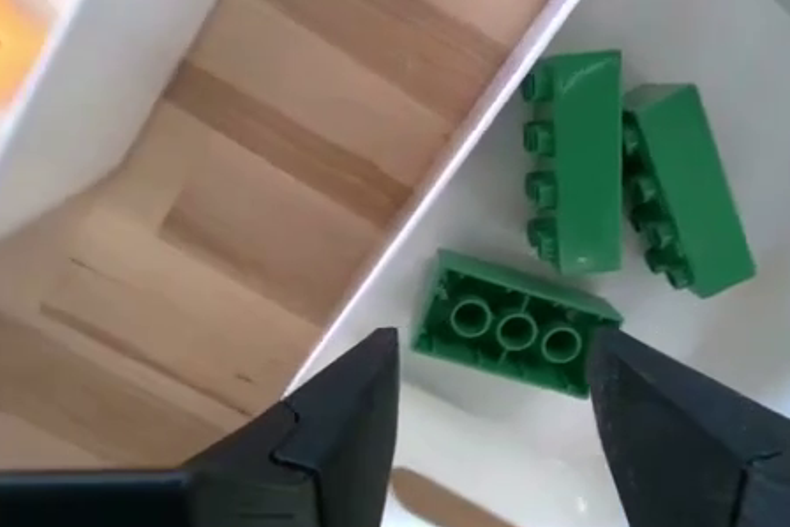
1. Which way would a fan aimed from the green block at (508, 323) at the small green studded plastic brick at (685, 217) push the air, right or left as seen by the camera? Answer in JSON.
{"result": "right"}
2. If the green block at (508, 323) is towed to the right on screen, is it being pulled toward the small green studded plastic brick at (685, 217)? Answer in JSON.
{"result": "yes"}
